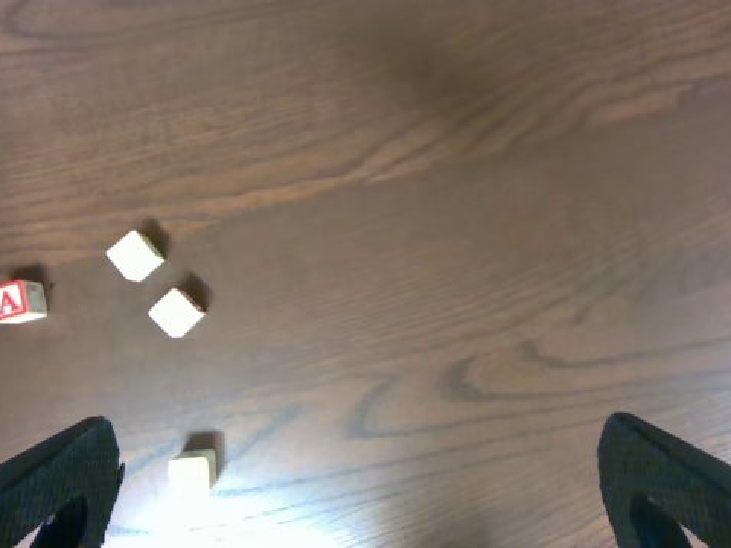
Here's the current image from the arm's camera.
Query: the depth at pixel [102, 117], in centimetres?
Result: Estimated at 45.7 cm.
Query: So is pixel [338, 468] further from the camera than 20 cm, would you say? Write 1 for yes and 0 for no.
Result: 1
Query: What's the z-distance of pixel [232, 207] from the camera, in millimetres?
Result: 454 mm.
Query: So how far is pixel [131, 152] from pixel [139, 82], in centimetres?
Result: Straight line: 7.0 cm.
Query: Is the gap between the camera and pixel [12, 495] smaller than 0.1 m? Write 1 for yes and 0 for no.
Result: 1
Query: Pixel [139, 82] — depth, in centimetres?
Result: Roughly 46.3 cm.
